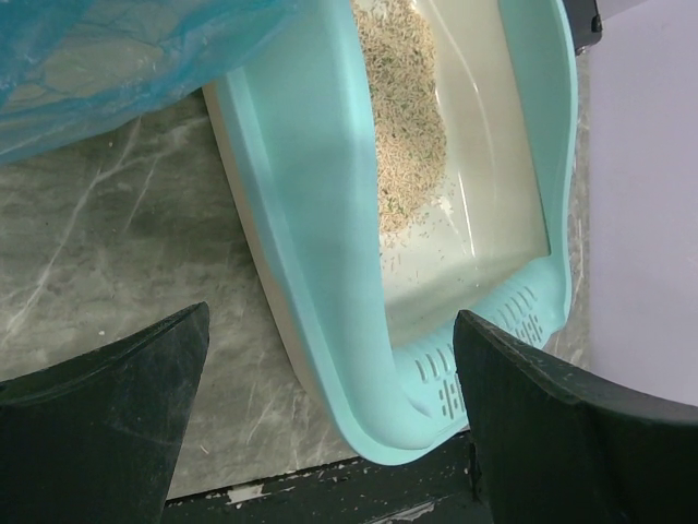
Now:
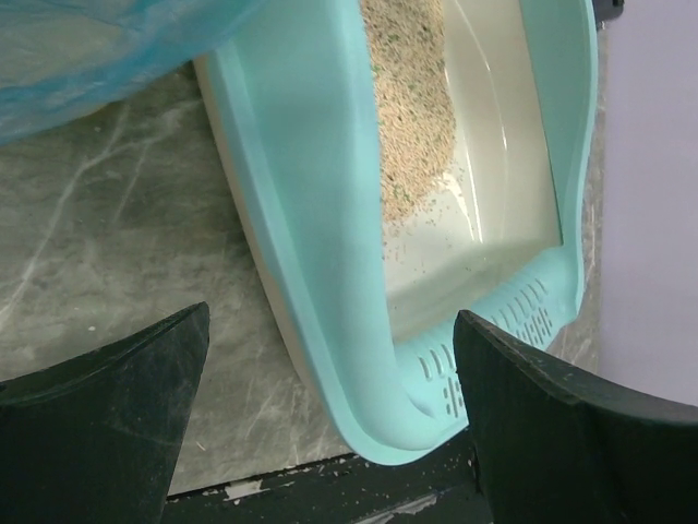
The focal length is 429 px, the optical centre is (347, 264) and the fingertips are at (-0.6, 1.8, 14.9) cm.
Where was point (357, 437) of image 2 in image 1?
[357, 437]
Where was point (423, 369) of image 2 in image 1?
[420, 372]
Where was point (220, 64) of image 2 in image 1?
[229, 85]
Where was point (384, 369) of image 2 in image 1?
[383, 371]
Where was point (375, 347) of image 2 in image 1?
[374, 350]
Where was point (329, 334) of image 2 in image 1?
[331, 338]
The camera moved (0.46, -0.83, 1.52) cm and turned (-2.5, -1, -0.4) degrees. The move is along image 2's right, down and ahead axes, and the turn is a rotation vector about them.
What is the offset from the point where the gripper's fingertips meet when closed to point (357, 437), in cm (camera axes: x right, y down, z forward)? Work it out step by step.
Match in image 1: (357, 437)
Lens distortion: small
Without the rotation = (357, 437) rotated by (2.5, 1, 0.4) degrees = (363, 416)
Disparity in y = 416 - 437 = -21 px
Pixels from centre = 416 - 264 = 152 px
Depth = (focal length * move down - pixels from centre * move ahead) / disparity = (429 * (-0.83) - 152 * 1.52) / (-21) = (-356.07 - 231.04) / (-21) = -587.11 / (-21) = 28.0 cm
Right of the camera = (x - centre x) * depth / focal length = (357 - 347) * 28.0 / 429 = 0.7 cm
Down from the camera = (y - centre y) * depth / focal length = (437 - 264) * 28.0 / 429 = 11.3 cm
Offset = (right, down, depth) - fingertips = (0.7, 11.3, 28.0) - (-0.6, 1.8, 14.9) = (1.3, 9.5, 13.1) cm
Would the fingertips close on that exact spot? no
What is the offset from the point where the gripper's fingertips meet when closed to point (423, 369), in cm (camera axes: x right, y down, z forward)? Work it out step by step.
Match in image 1: (420, 372)
Lens distortion: small
Without the rotation = (420, 372) rotated by (2.5, 1, 0.4) degrees = (426, 353)
Disparity in y = 353 - 369 = -16 px
Pixels from centre = 353 - 264 = 89 px
Depth = (focal length * move down - pixels from centre * move ahead) / disparity = (429 * (-0.83) - 89 * 1.52) / (-16) = (-356.07 - 135.28) / (-16) = -491.35 / (-16) = 30.7 cm
Right of the camera = (x - centre x) * depth / focal length = (423 - 347) * 30.7 / 429 = 5.4 cm
Down from the camera = (y - centre y) * depth / focal length = (369 - 264) * 30.7 / 429 = 7.5 cm
Offset = (right, down, depth) - fingertips = (5.4, 7.5, 30.7) - (-0.6, 1.8, 14.9) = (6.0, 5.7, 15.8) cm
Would the fingertips close on that exact spot? no
